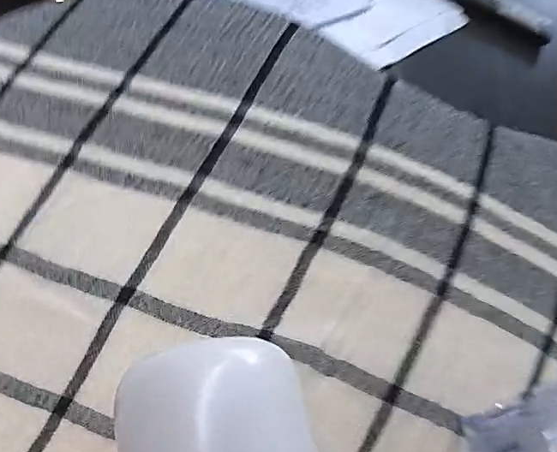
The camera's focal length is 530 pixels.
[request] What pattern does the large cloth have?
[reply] A plaid pattern of crossing stripes
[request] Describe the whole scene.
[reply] A cream, grey and black cloth fills most of the view, with a smooth white object in front of it at the bottom. White paper-like sheets lie near a dark surface at the top, and something clear and crinkled shows in the bottom right corner. The picture is slightly blurry.
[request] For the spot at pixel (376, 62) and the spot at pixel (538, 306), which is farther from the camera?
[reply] the spot at pixel (376, 62)
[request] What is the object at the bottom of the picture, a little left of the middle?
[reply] It is a smooth, rounded white object that looks like plastic.
